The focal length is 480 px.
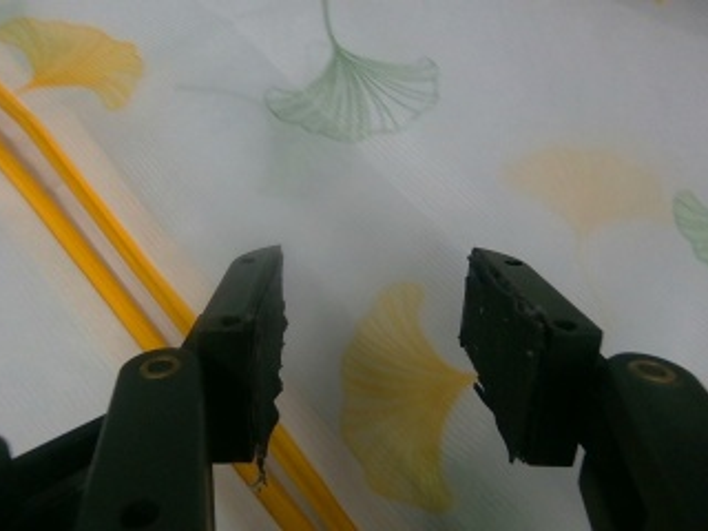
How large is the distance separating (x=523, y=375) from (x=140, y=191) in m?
0.113

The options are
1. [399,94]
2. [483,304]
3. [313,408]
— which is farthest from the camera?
[399,94]

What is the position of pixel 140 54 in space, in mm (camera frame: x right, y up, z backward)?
(-70, 69, -153)

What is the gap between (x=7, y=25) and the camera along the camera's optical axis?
152 millimetres

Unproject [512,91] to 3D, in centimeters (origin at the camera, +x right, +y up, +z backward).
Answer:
(5.2, 5.8, -16.2)

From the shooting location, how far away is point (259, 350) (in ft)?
0.251

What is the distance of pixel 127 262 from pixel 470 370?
9.6cm

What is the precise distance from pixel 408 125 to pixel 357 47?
0.035 metres

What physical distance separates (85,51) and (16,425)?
0.116 metres

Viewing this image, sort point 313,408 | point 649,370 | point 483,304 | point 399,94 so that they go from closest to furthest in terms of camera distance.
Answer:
1. point 649,370
2. point 483,304
3. point 313,408
4. point 399,94

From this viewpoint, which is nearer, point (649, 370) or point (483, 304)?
point (649, 370)

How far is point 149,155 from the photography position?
14.0 centimetres

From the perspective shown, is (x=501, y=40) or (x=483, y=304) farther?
(x=501, y=40)

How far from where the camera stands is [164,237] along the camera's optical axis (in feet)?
0.430

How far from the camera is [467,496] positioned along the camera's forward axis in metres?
0.116

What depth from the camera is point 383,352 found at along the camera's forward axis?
0.414 ft

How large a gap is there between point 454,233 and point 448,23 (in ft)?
0.269

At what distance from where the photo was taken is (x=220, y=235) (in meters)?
0.133

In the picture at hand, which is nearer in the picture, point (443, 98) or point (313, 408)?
point (313, 408)

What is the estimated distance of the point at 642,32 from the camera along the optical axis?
17.9 cm

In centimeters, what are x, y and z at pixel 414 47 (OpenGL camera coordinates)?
(2.1, 7.5, -16.6)

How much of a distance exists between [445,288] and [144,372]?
88 mm

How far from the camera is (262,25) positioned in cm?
16.3
